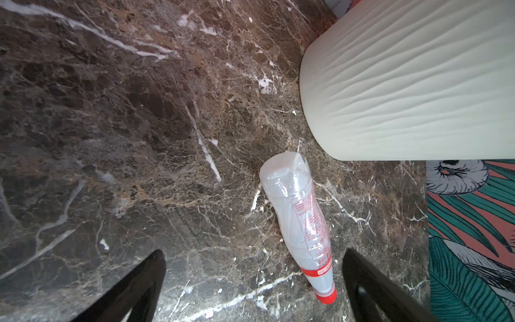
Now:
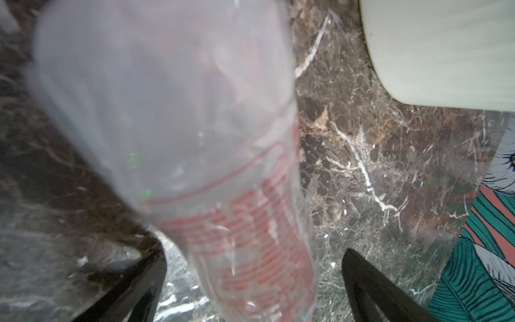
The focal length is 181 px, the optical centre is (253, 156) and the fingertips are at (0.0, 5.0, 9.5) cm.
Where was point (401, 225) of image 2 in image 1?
[373, 231]
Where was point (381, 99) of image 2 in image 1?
[333, 162]
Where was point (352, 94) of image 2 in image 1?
[318, 164]
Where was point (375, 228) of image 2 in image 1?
[355, 234]
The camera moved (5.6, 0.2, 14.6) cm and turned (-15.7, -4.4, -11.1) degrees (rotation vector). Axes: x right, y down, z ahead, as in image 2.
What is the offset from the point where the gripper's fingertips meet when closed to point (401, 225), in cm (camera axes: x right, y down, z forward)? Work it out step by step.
In image 1: (373, 231)
Lens distortion: small, but non-square pixels can throw off triangulation
Depth by eye ≈ 25.0 cm
Right of the camera ≈ 20.5 cm
Down from the camera ≈ 9.0 cm
Offset = (right, down, depth) - fingertips = (20.5, 9.0, 25.0) - (0.0, 5.0, 9.5) = (20.5, 4.0, 15.5) cm
Between the fingers? no
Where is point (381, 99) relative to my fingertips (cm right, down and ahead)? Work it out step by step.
In image 1: (333, 162)
Lens distortion: small, but non-square pixels can throw off triangulation
Depth by eye ≈ 16.3 cm
Right of the camera ≈ 11.6 cm
Down from the camera ≈ -4.8 cm
Offset = (right, down, depth) - fingertips = (11.6, -4.8, 16.3) - (0.0, 5.0, 9.5) = (11.6, -9.8, 6.8) cm
Between the fingers? no
